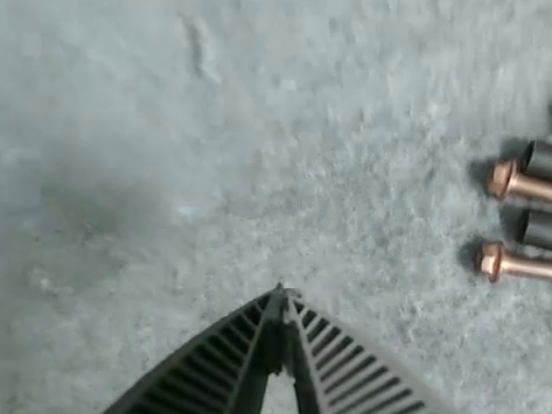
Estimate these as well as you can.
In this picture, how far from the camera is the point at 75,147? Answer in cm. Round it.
30

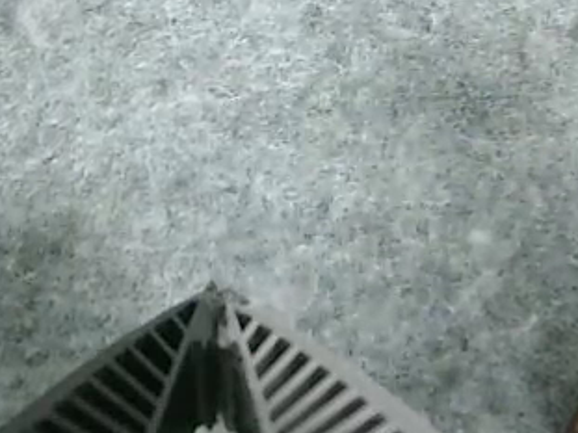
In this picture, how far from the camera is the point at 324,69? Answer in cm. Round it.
21

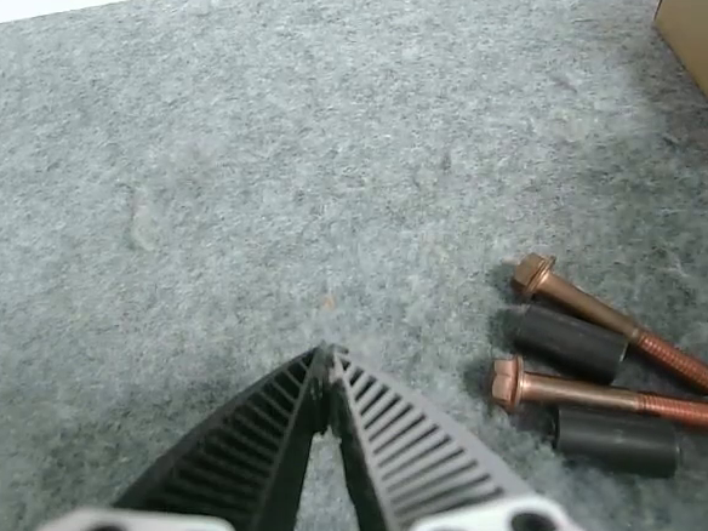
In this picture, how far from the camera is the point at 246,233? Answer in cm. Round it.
24

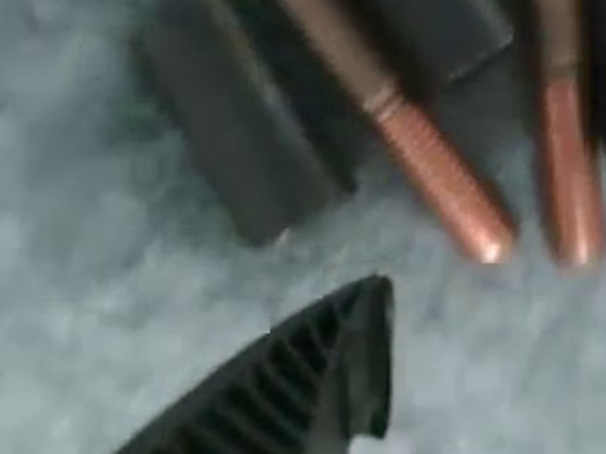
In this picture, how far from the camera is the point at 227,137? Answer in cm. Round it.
13

